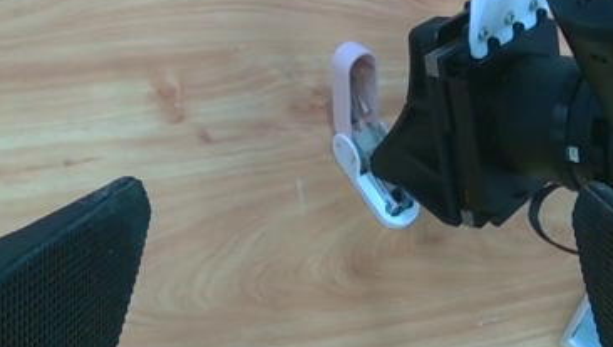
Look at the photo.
Input: For the log: distance between the surface at 459,198 and the surface at 206,66? (in meters) Leave out the unit.
Output: 0.190
Input: The surface at 106,280 closer than the surface at 206,66?
Output: yes
Input: From the surface at 164,61, how far is the surface at 560,315? (in meters) Leave out the unit.
Output: 0.284
Input: Find the distance between the surface at 560,315 and the camera. (in meters) Leave out the unit.
Output: 0.429
Input: What's the as-the-crow-flies distance from the surface at 25,255 to the surface at 106,280? (in meters) Leave out the unit.
Output: 0.029
Input: Give me the range from the camera to the surface at 143,166. (in meters) Leave out the unit.
Output: 0.416
Input: which one is more distant the surface at 164,61 or the surface at 25,255
Output: surface at 164,61
